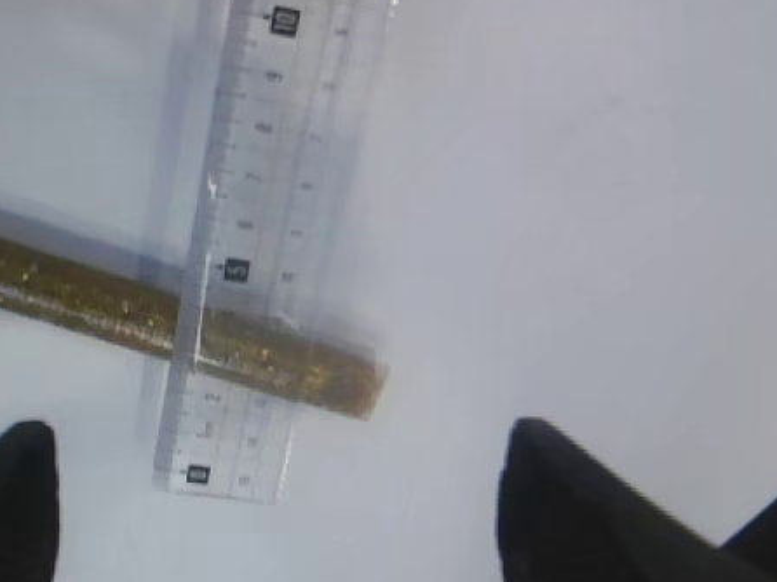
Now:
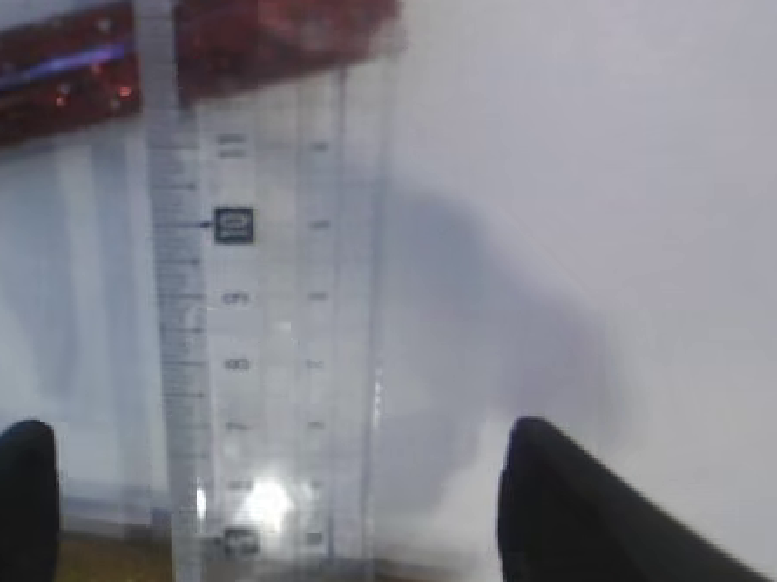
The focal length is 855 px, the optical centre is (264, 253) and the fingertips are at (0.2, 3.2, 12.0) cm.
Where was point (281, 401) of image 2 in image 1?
[286, 163]
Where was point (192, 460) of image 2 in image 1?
[216, 198]
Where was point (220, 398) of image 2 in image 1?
[246, 151]
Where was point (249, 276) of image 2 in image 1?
[286, 61]
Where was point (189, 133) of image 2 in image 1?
out of view
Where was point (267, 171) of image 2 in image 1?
out of view
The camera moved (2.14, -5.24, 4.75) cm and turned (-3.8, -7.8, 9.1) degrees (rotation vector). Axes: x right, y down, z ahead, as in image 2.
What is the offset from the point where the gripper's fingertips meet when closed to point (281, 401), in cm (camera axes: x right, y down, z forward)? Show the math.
Match in image 1: (286, 163)
Lens distortion: small
With the camera's turn undone = (286, 163) rotated by (3.8, 7.8, -9.1) degrees = (384, 92)
Disparity in y = 92 − 401 = -309 px
Pixels from centre = 92 − 253 = -161 px
Depth = (focal length × move down − pixels from centre × move ahead) ÷ disparity = (855 × (-5.24) − (-161) × 4.75) ÷ (-309) = (-4480.2 − (-764.75)) ÷ (-309) = -3715.45 ÷ (-309) = 12.0 cm
Right of the camera = (x − centre x) × depth ÷ focal length = (281 − 264) × 12.0 ÷ 855 = 0.2 cm
Down from the camera = (y − centre y) × depth ÷ focal length = (401 − 253) × 12.0 ÷ 855 = 2.1 cm
From the fingertips = (right, down, depth) − fingertips = (0.2, 2.1, 12.0) − (0.2, 3.2, 12.0) = (0.0, -1.1, 0.0) cm
Would closing now pinch that exact spot? maybe
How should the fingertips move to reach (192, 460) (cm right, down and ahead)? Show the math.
Match in image 1: (216, 198)
Lens distortion: small
With the camera's turn undone = (216, 198) rotated by (3.8, 7.8, -9.1) degrees = (320, 140)
Disparity in y = 140 − 460 = -320 px
Pixels from centre = 140 − 253 = -113 px
Depth = (focal length × move down − pixels from centre × move ahead) ÷ disparity = (855 × (-5.24) − (-113) × 4.75) ÷ (-320) = (-4480.2 − (-536.75)) ÷ (-320) = -3943.45 ÷ (-320) = 12.3 cm
Right of the camera = (x − centre x) × depth ÷ focal length = (192 − 264) × 12.3 ÷ 855 = -1.0 cm
Down from the camera = (y − centre y) × depth ÷ focal length = (460 − 253) × 12.3 ÷ 855 = 3.0 cm
From the fingertips = (right, down, depth) − fingertips = (-1.0, 3.0, 12.3) − (0.2, 3.2, 12.0) = (-1.2, -0.2, 0.3) cm
Would closing now pinch that exact spot? yes
